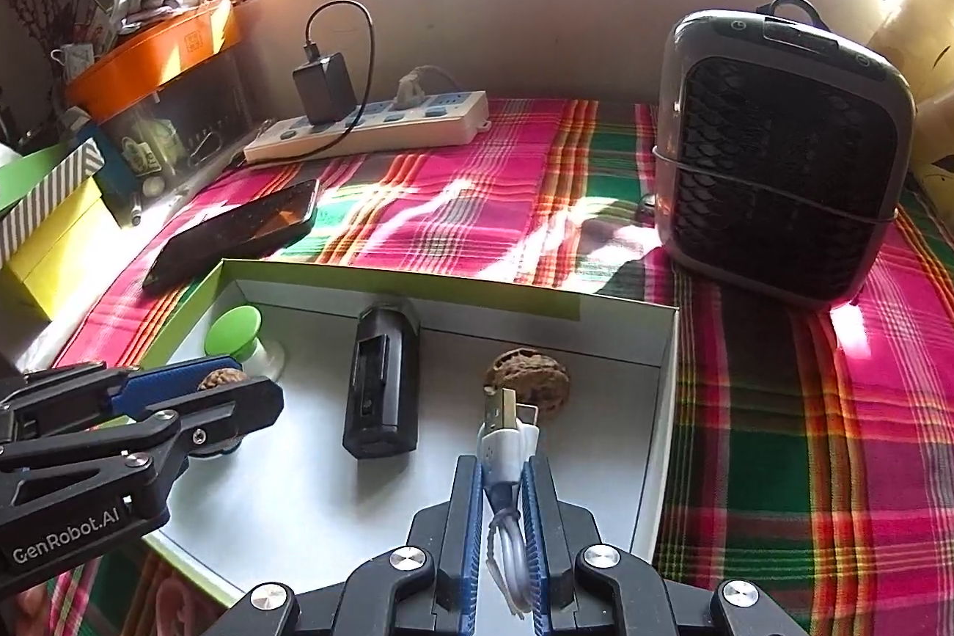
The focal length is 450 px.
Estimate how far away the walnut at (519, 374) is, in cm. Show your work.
True size ≈ 3.0 cm
Edge pixels: (493, 361), (567, 399)
Size in the image = √((567 − 493)² + (399 − 361)²) = 83 px
Distance = focal length × true size / size in the image = 450 × 3.0 / 83 = 16.3 cm
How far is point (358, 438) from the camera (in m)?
0.160
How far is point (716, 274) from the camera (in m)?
0.203
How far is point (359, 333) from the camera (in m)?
0.189
